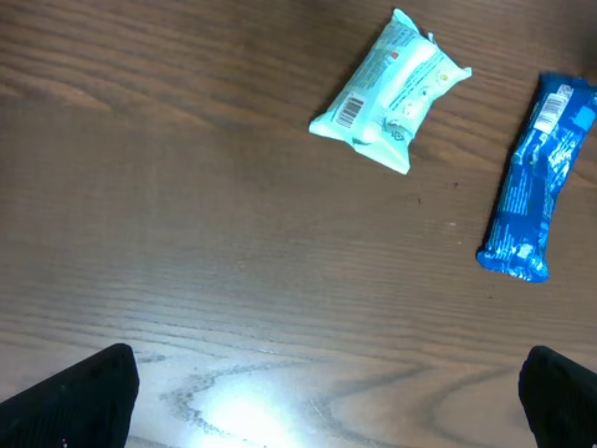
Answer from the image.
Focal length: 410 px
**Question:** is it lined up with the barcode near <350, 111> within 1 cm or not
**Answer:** nope

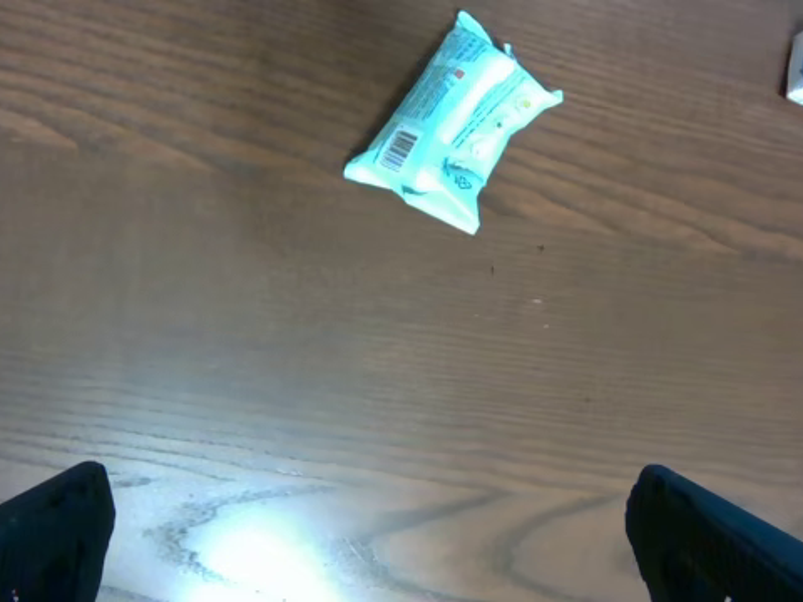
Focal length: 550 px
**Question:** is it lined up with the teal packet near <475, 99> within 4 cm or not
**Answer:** nope

